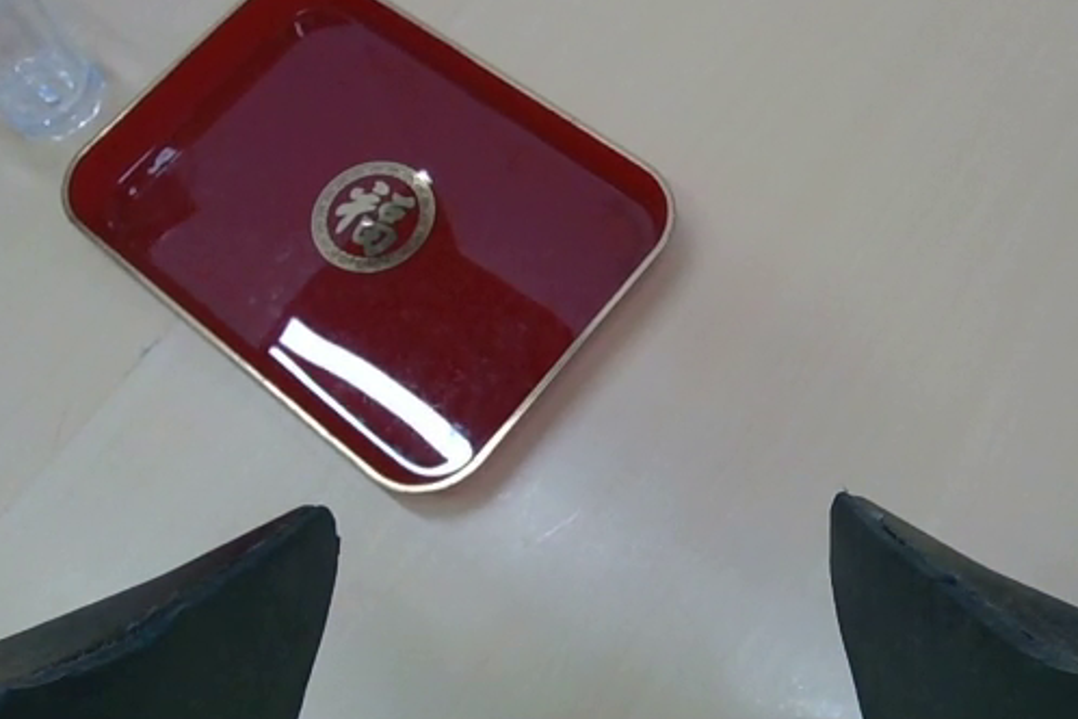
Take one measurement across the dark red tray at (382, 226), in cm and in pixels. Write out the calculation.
Actual size ~ 17.0 cm
Edge pixels: (236, 361), (487, 65)
Apparent size = sqrt((487 - 236)**2 + (361 - 65)**2) = 388 px
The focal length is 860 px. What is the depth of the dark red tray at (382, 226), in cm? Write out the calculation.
Depth = focal length * actual size / apparent size = 860 * 17.0 / 388 = 37.7 cm
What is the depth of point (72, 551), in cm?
33.6
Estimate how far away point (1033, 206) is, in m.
0.36
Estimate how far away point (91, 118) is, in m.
0.40
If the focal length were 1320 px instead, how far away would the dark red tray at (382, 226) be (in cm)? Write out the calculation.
Depth = focal length * actual size / apparent size = 1320 * 17.0 / 388 = 57.8 cm
